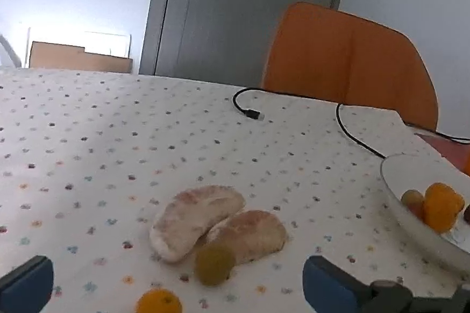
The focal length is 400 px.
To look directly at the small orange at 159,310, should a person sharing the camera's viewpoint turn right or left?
left
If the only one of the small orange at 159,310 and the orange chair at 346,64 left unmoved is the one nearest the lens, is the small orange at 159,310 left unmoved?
yes
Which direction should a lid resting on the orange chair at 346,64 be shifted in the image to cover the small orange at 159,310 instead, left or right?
left
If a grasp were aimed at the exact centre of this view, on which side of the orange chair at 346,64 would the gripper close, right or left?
left
